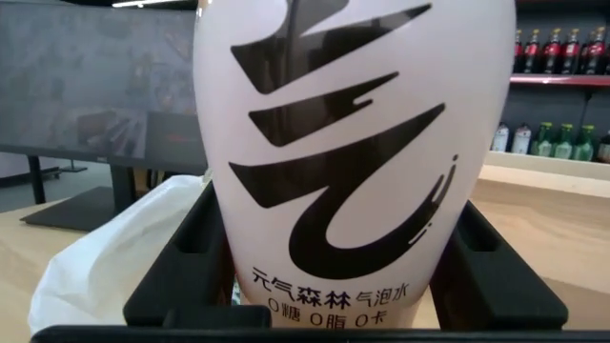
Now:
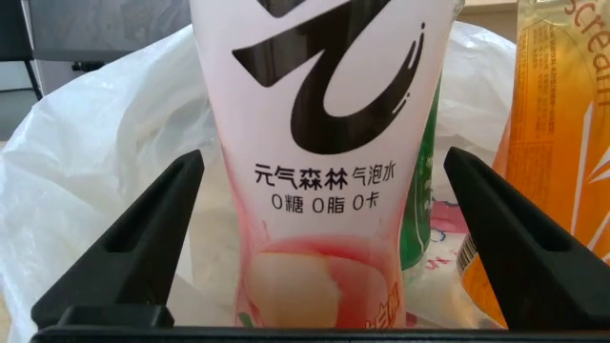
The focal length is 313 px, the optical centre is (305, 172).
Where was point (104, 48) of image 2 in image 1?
[57, 147]
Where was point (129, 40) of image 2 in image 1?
[81, 144]
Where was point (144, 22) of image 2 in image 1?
[96, 133]
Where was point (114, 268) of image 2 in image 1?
on the gripper
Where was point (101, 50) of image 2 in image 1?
[53, 148]
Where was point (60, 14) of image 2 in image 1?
[19, 118]
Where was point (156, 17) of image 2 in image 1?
[107, 130]
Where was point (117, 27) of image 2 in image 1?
[72, 133]
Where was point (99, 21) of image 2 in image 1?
[56, 127]
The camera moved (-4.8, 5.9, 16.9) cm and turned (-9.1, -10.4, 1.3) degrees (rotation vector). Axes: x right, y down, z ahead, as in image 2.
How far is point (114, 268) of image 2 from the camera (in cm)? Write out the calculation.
In image 1: it moves with the camera, so can't triangulate
Depth ≈ 6.7 cm
